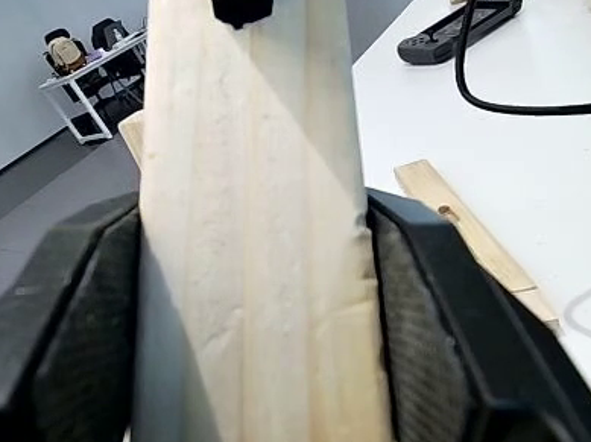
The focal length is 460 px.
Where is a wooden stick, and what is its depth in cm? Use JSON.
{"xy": [263, 415], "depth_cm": 7.1}
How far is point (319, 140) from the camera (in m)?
0.08
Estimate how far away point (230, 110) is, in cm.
8.6
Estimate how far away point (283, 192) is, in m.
0.08
